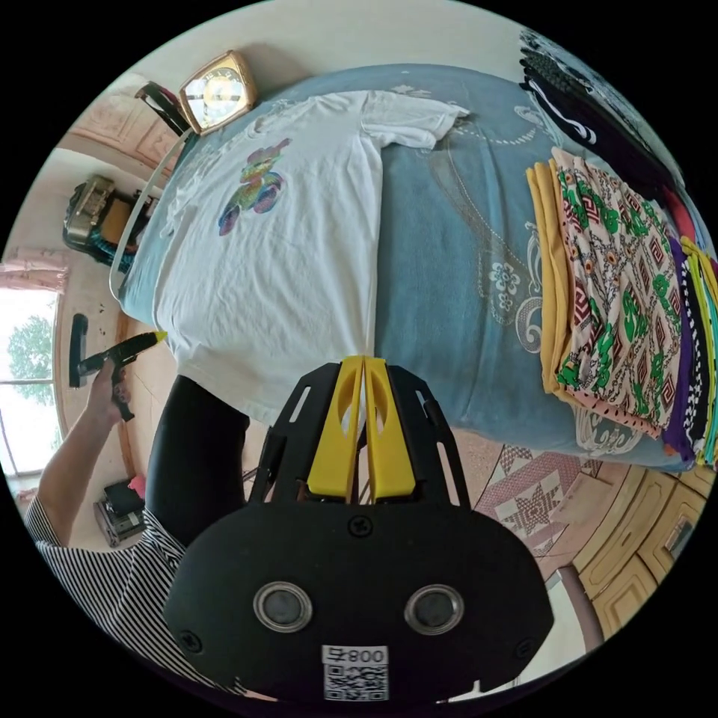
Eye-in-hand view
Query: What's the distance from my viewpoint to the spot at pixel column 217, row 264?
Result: Somewhere near 346 millimeters.
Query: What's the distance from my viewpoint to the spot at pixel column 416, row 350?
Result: Somewhere near 245 millimeters.
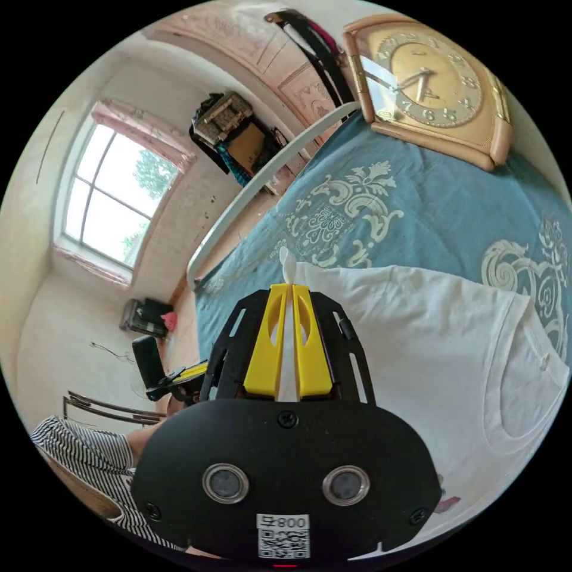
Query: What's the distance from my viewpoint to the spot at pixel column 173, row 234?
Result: Somewhere near 2563 millimeters.
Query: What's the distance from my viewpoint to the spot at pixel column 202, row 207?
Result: Somewhere near 2429 millimeters.
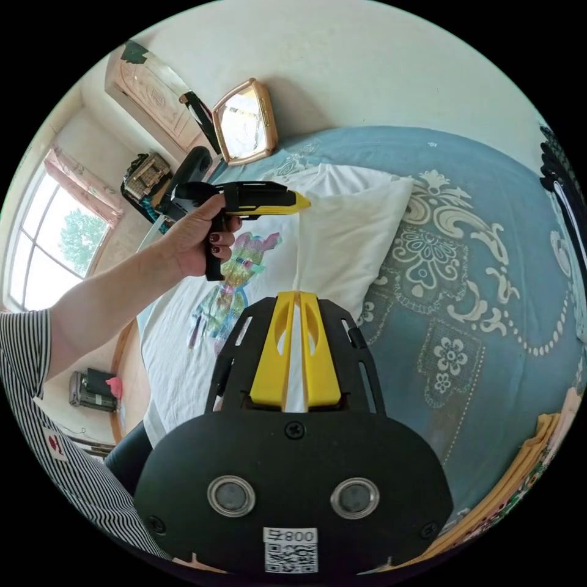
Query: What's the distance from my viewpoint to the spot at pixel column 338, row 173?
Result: Somewhere near 326 millimeters.
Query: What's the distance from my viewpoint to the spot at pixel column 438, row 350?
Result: Somewhere near 146 millimeters.
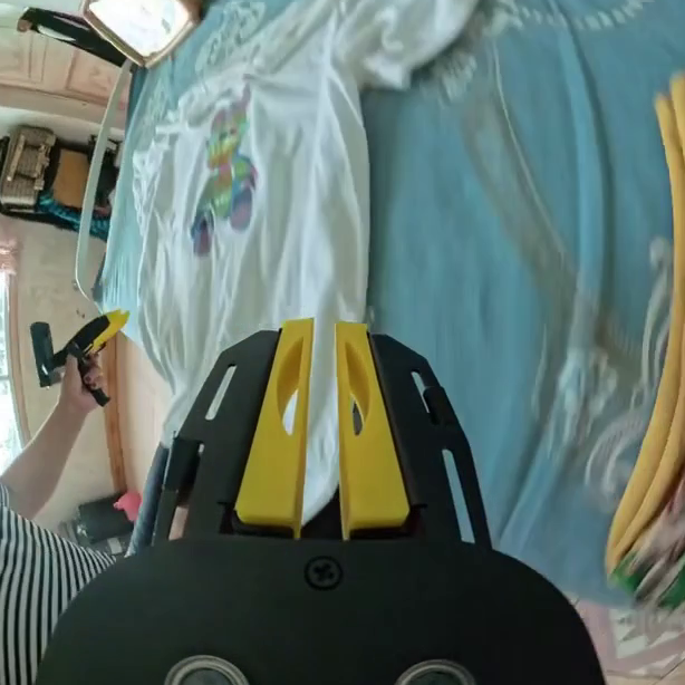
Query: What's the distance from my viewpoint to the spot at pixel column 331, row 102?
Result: Somewhere near 304 millimeters.
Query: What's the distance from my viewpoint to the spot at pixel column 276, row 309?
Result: Somewhere near 368 millimeters.
